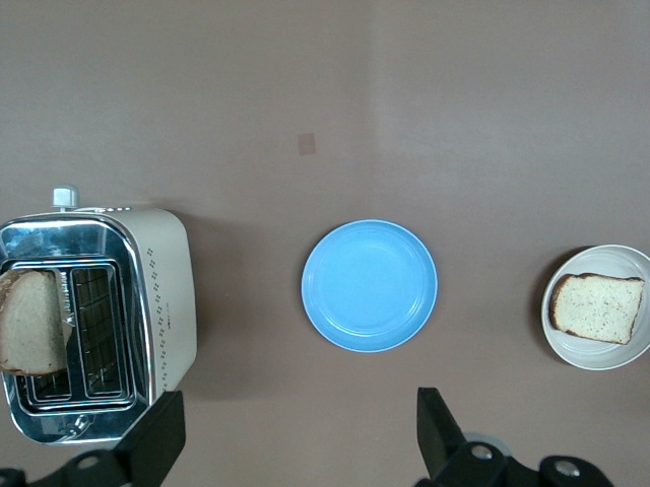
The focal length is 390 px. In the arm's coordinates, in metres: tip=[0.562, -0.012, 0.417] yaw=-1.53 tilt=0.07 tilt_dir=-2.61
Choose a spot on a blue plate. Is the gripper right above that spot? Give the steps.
Blue plate: at (369, 276)
Where the gripper would land: (311, 246)
Gap right in the picture ≈ 0.084 m
Gap up in the picture ≈ -0.045 m
Picture right, in the arm's axes = (cos(yaw), sin(yaw)) = (cos(-1.53), sin(-1.53)) = (0.041, -0.999)
Picture up, in the arm's axes = (-sin(yaw), cos(yaw)) = (0.999, 0.041)
Move = gap right × picture right + gap up × picture up = 0.084 × (0.041, -0.999) + (-0.045) × (0.999, 0.041) = (-0.042, -0.086) m
Target = tip + move = (0.562, -0.012) + (-0.042, -0.086) = (0.520, -0.098) m
Length of the move = √((-0.042)² + (-0.086)²) = 0.096 m
Lined up (within 0.02 m)? 0.096 ≥ 0.02, so no
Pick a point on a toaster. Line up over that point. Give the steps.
Toaster: at (120, 263)
Where the gripper would land: (311, 246)
Gap right in the picture ≈ -0.192 m
Gap up in the picture ≈ 0.016 m (measured parallel to the ground, though from here the point appears below the landing spot)
Picture right, in the arm's axes = (cos(yaw), sin(yaw)) = (cos(-1.53), sin(-1.53)) = (0.041, -0.999)
Picture up, in the arm's axes = (-sin(yaw), cos(yaw)) = (0.999, 0.041)
Move = gap right × picture right + gap up × picture up = -0.192 × (0.041, -0.999) + 0.016 × (0.999, 0.041) = (0.008, 0.192) m
Target = tip + move = (0.562, -0.012) + (0.008, 0.192) = (0.570, 0.180) m
Length of the move = √(0.008² + 0.192²) = 0.192 m
Lined up to begin with (within 0.02 m)? 0.192 ≥ 0.02, so no
